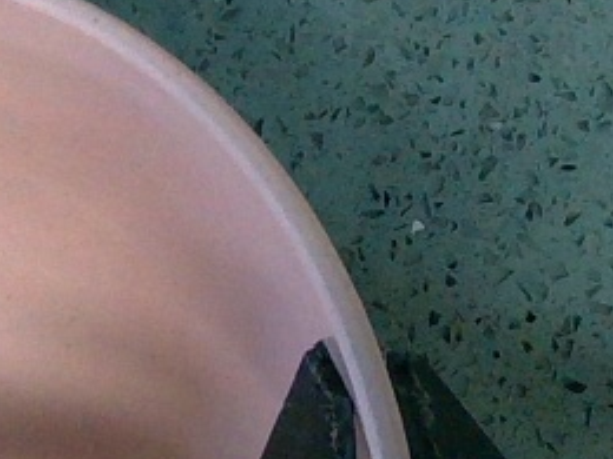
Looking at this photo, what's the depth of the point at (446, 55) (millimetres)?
159 millimetres or so.
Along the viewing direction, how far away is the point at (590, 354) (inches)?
Somewhere near 5.7 inches.
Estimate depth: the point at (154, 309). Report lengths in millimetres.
130 millimetres from the camera.
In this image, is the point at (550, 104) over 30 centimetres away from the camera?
no
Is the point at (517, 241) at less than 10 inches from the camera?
yes
